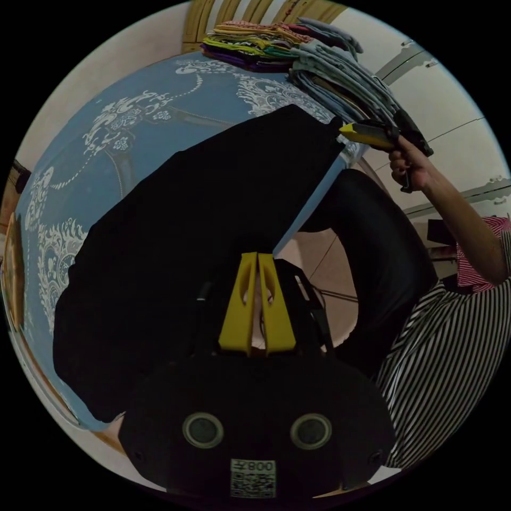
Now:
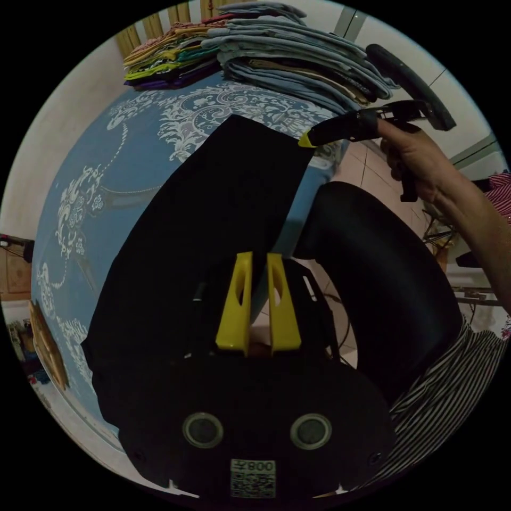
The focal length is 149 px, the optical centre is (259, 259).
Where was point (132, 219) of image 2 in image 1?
[205, 134]
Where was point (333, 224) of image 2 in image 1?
[350, 189]
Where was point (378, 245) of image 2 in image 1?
[378, 204]
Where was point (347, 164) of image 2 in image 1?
hidden
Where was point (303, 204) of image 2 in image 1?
[332, 174]
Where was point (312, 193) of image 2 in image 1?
[338, 171]
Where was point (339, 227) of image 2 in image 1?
[354, 191]
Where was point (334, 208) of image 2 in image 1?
[352, 181]
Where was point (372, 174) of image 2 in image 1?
hidden
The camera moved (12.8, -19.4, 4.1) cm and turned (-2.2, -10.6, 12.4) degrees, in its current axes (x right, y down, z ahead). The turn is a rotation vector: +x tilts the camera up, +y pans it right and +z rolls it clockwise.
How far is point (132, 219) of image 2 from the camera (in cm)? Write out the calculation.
Match in image 1: (205, 134)
Lens distortion: too large to triangulate
Depth by eye ≈ 24.2 cm
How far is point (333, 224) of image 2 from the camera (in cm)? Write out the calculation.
Match in image 1: (350, 189)
Lens distortion: too large to triangulate
Depth by eye ≈ 23.7 cm
